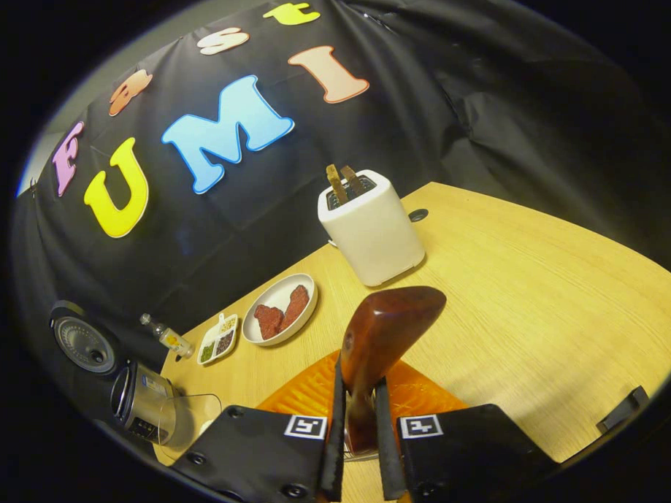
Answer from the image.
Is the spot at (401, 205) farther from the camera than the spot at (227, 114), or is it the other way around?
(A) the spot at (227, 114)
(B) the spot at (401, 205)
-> (A)
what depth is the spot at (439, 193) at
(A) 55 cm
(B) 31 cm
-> (A)
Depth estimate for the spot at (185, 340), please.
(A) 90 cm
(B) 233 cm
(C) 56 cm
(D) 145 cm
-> (C)
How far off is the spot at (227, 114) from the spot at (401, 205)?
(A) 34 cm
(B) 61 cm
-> (B)
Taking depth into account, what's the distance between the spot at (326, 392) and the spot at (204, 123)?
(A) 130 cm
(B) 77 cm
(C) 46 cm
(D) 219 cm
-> (B)
